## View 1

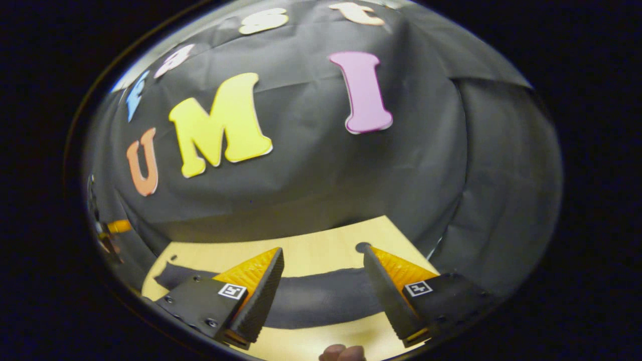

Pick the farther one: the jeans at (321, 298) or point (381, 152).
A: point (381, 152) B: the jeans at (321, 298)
A
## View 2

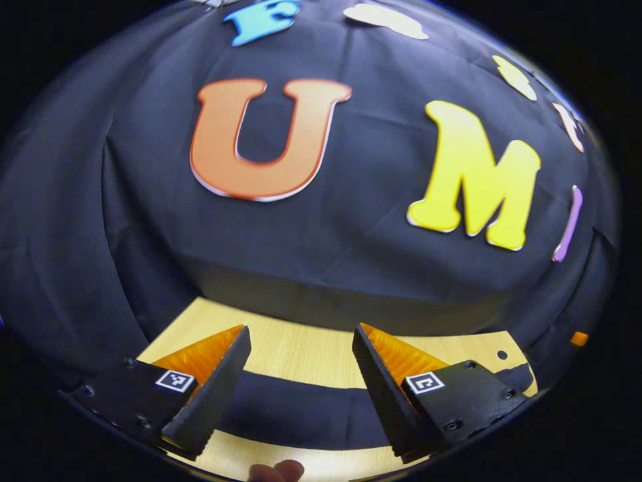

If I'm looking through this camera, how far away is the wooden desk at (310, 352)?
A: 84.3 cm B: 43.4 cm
B
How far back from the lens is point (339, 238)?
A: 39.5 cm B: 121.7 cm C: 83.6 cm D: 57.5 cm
A
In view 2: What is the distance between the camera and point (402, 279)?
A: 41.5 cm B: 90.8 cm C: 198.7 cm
A
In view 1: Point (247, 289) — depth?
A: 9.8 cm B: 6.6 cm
B
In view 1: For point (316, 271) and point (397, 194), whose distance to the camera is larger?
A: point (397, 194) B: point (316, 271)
A
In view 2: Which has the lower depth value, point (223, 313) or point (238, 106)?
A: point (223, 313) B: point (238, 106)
B
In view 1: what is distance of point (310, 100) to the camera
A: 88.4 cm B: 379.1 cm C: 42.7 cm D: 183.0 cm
C
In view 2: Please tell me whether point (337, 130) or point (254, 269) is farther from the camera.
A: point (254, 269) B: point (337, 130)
A
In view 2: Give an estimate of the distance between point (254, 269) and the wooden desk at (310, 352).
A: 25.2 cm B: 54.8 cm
A
